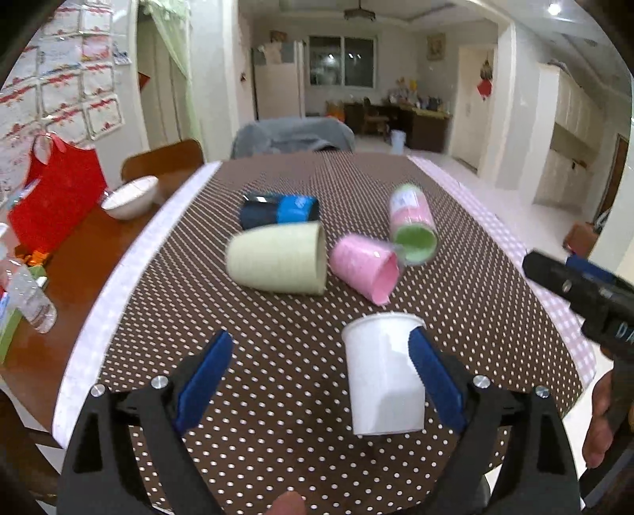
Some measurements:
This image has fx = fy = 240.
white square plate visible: No
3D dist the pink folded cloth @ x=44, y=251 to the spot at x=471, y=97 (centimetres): Not found
depth to the brown dotted tablecloth @ x=277, y=416 (centimetres): 17.4
closer to viewer the spot at x=405, y=234 vs the spot at x=456, y=390: spot at x=456, y=390
